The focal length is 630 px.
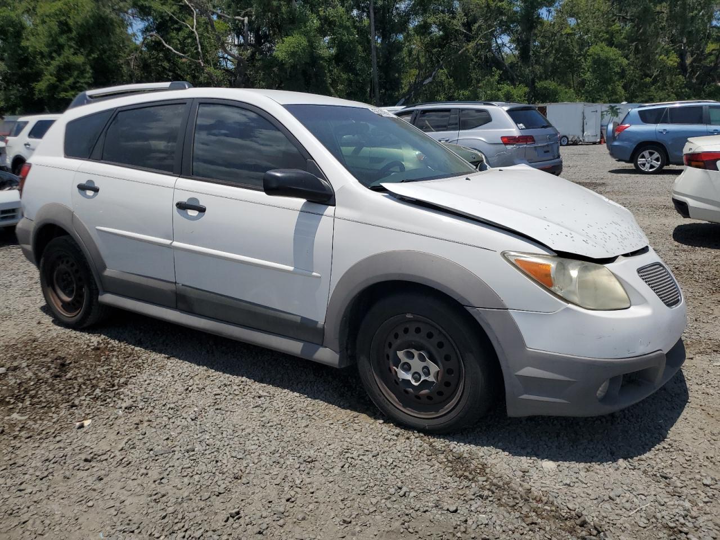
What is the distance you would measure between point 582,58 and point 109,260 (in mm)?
50871

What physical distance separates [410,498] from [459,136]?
9.74 meters

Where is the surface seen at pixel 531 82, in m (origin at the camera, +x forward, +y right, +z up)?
(46.38, 12.60, 13.80)

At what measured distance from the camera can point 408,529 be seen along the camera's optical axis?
8.50 feet

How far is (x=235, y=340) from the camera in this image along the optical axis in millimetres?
4348

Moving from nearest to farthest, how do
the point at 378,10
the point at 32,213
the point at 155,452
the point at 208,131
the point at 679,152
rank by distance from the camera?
the point at 155,452 < the point at 208,131 < the point at 32,213 < the point at 679,152 < the point at 378,10

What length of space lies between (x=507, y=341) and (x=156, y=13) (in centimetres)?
3629

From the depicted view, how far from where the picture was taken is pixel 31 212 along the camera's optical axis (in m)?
4.80

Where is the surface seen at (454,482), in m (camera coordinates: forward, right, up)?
(2.90, 0.43, -0.98)

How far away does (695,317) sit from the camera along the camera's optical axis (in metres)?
4.89

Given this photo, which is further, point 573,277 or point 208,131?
point 208,131

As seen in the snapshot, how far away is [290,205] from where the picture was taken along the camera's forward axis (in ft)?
11.6

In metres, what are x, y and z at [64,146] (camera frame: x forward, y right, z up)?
(4.76, -2.23, 0.93)

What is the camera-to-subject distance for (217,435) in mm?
3359

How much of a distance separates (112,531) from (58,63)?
1261 inches

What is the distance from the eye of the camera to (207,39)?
3438 cm

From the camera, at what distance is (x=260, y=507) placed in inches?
108

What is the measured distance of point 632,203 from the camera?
10484 millimetres

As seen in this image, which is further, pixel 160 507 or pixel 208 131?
pixel 208 131

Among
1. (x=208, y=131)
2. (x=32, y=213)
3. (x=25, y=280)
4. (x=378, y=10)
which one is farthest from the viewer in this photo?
(x=378, y=10)

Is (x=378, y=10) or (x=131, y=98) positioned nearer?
(x=131, y=98)

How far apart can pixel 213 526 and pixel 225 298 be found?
4.94 feet

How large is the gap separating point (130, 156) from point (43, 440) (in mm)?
1943
